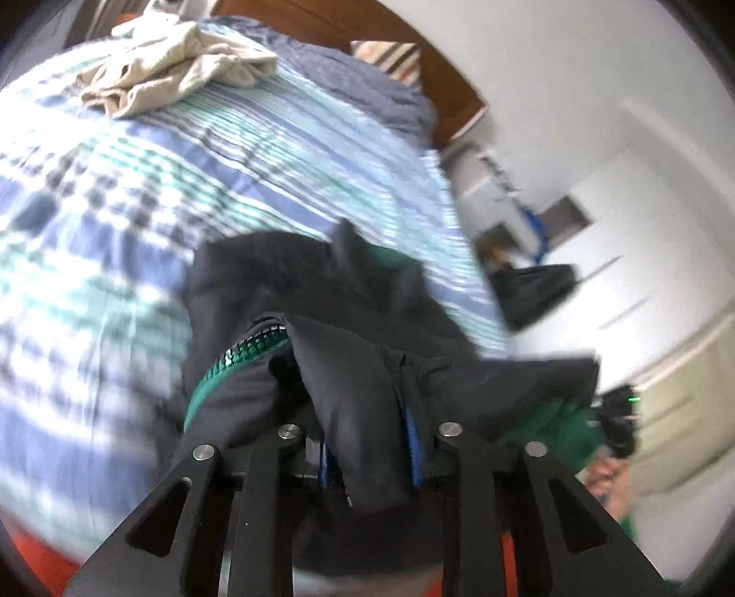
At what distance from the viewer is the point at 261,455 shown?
66 mm

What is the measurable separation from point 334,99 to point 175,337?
113.3 centimetres

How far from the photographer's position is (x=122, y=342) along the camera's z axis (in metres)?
0.164

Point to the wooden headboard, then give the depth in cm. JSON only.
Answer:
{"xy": [460, 92], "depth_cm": 137.1}

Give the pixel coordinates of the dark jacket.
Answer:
[321,294]

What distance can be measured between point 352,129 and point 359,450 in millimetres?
1040

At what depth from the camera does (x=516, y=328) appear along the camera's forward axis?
7.237ft

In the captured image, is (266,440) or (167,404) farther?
(167,404)

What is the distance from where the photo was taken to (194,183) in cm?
28.9

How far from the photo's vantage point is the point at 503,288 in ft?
6.196

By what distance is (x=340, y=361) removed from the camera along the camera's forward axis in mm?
98

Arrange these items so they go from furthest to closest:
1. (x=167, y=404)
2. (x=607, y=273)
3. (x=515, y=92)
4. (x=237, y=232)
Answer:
(x=607, y=273)
(x=515, y=92)
(x=237, y=232)
(x=167, y=404)

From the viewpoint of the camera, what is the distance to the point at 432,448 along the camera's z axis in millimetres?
72

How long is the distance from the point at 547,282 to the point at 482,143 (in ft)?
3.799

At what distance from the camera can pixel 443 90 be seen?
134.6cm

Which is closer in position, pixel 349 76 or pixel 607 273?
pixel 349 76

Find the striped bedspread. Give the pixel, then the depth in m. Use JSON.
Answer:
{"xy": [137, 184], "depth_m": 0.225}

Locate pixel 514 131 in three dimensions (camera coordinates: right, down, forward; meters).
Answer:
(1.164, -1.373, 1.679)

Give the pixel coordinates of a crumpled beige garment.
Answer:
(174, 69)

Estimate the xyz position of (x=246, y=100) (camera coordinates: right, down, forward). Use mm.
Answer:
(-274, -477, 487)

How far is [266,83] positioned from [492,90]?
165.7cm
